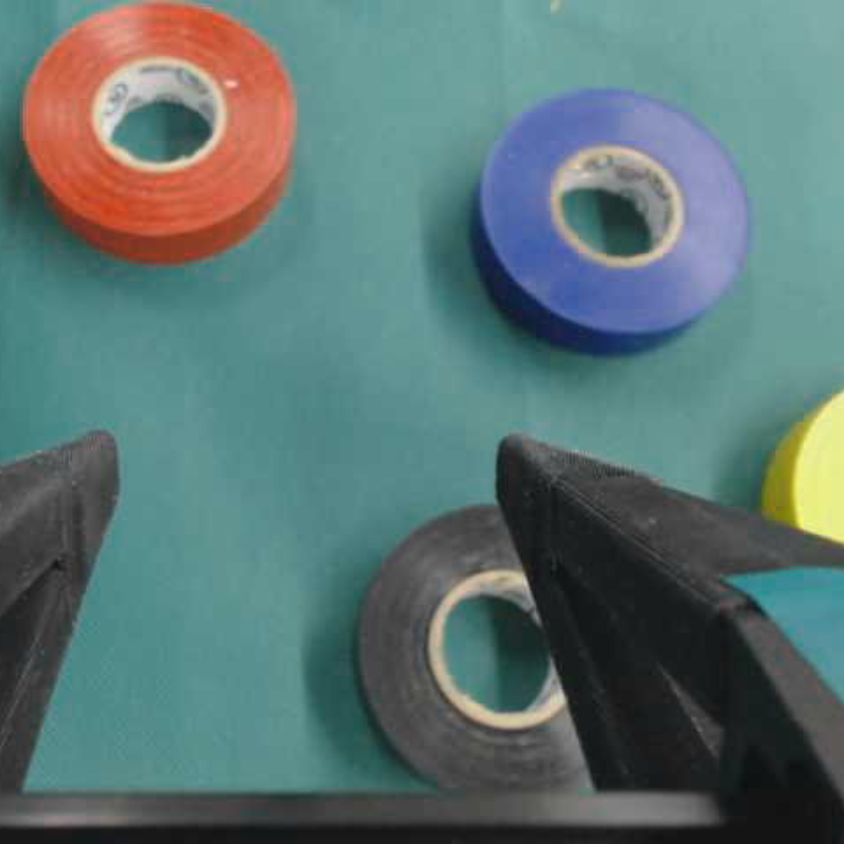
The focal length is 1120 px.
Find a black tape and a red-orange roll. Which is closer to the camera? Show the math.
Black tape: at (451, 748), depth ≈ 25.7 cm
Red-orange roll: at (185, 210), depth ≈ 29.6 cm
Depths: 25.7 < 29.6
Closer to the camera: black tape
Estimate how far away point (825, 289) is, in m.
0.320
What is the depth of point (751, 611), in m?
0.091
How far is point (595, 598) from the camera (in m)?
0.132
